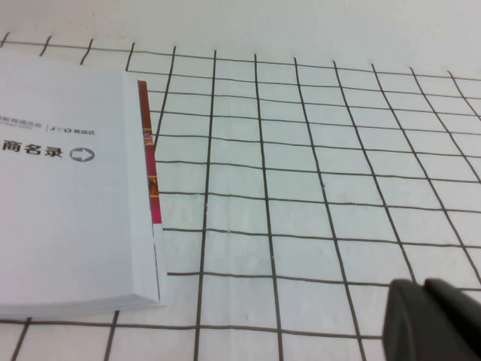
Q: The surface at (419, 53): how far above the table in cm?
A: 1.9 centimeters
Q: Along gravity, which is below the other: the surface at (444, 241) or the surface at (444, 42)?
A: The surface at (444, 241)
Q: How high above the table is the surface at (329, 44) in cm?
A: 2.0 centimeters
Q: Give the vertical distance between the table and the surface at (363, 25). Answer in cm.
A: 4.6 centimeters
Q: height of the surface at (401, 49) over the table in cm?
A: 2.1 centimeters
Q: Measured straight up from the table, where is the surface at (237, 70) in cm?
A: 0.0 centimeters
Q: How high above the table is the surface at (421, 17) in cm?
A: 6.1 centimeters
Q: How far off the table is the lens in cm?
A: 24.2 centimeters
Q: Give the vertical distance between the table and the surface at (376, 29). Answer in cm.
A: 4.3 centimeters
